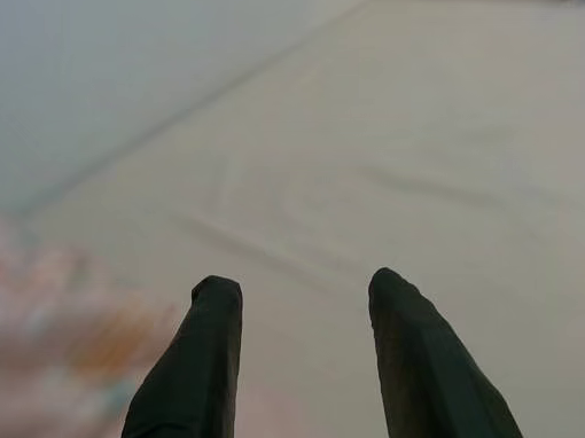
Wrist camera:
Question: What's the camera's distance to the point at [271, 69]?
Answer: 94.8 cm

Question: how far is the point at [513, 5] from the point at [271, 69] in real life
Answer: 53.3 cm

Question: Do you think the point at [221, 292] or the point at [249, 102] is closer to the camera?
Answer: the point at [221, 292]

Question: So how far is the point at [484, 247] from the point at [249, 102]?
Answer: 50.3 cm

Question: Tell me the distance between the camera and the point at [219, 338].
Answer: 7.5 cm

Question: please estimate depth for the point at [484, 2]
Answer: 105.0 cm

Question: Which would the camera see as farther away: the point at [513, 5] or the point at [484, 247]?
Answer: the point at [513, 5]

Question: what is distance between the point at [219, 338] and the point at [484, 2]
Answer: 117.3 cm

